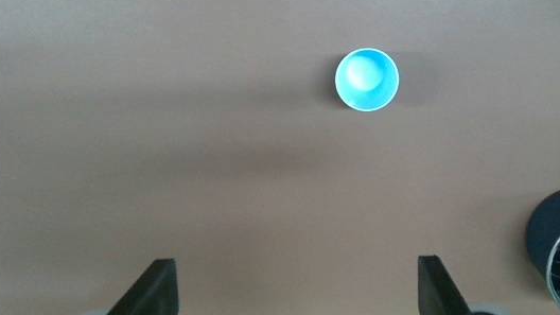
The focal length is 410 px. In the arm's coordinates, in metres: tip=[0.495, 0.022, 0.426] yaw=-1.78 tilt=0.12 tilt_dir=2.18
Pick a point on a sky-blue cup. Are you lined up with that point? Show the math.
Sky-blue cup: pixel (367, 74)
Going straight down, the gripper lands at: (340, 93)
Offset right in the image: about 0.037 m
Offset up in the image: about 0.028 m
Image right, in the arm's axes = (cos(yaw), sin(yaw)) = (cos(-1.78), sin(-1.78)) = (-0.208, -0.978)
Image up, in the arm's axes = (-sin(yaw), cos(yaw)) = (0.978, -0.208)
Move = offset right * image right + offset up * image up = 0.037 * (-0.208, -0.978) + 0.028 * (0.978, -0.208) = (0.020, -0.042) m
Goal = tip + move = (0.495, 0.022) + (0.020, -0.042) = (0.515, -0.020) m
Distance to move = sqrt(0.020^2 + (-0.042)^2) = 0.047 m
Lined up (within 0.02 m)? 0.047 >= 0.02, so no
